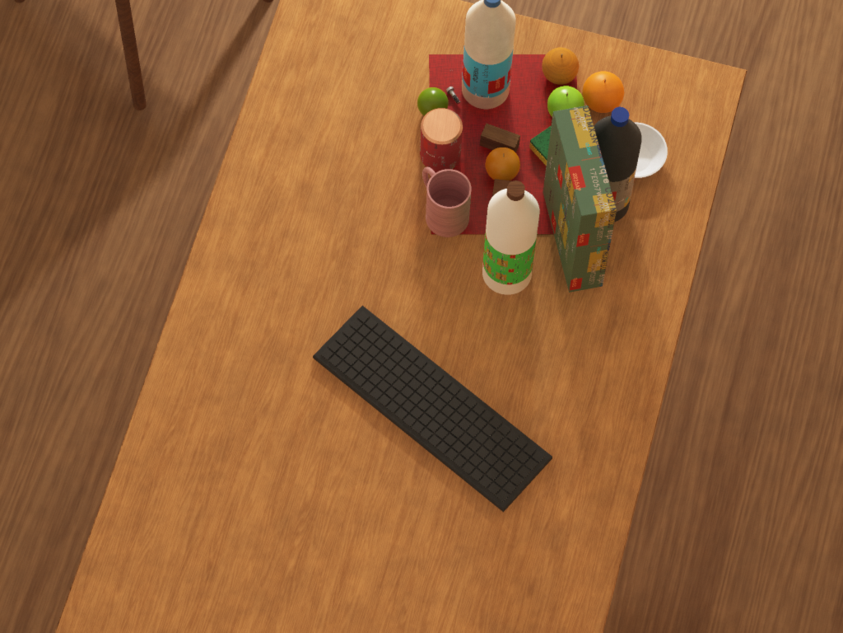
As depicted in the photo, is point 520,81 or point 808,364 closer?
point 520,81

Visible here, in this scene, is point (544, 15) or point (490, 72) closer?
point (490, 72)

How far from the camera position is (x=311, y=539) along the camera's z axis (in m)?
4.21

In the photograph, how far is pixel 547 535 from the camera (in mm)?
4215

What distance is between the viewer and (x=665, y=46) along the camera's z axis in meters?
5.37

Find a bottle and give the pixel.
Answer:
(510,239)

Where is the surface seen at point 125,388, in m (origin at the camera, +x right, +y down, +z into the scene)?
(-0.593, 0.144, 5.005)

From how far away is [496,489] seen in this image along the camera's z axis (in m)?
4.23

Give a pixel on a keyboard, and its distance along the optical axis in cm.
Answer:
(433, 408), 429.3 cm

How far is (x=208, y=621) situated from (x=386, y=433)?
44.8cm

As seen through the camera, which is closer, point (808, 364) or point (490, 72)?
point (490, 72)

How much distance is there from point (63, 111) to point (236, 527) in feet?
4.59

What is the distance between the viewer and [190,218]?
517.3cm

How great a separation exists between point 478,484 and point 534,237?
43.0 centimetres

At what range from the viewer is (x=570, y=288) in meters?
4.40

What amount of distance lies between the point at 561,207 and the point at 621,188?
116mm

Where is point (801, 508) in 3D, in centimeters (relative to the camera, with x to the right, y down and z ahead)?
(74.9, 37.9, 491.8)

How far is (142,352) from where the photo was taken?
198.43 inches

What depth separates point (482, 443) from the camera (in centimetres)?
426.7
